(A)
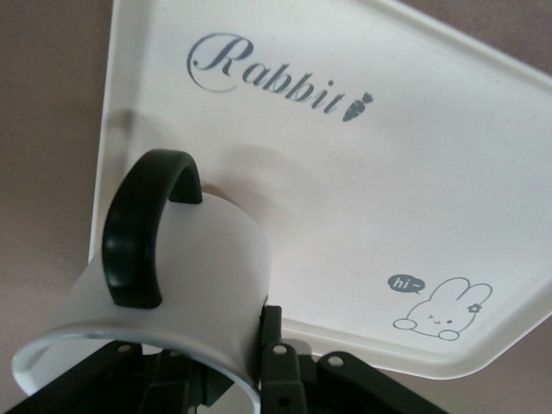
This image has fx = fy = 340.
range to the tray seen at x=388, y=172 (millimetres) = 181
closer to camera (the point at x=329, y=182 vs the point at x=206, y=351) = point at x=206, y=351
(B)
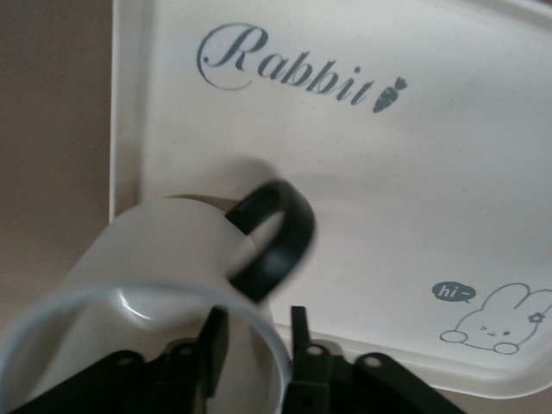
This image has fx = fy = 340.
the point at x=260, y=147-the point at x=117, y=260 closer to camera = point at x=117, y=260
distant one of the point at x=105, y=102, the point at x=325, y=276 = point at x=325, y=276
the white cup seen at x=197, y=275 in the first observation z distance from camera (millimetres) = 126
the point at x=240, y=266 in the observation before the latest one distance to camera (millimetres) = 146
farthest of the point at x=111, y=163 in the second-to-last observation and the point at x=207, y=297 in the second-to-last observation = point at x=111, y=163 in the second-to-last observation
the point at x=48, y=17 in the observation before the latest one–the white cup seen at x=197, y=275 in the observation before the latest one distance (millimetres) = 127
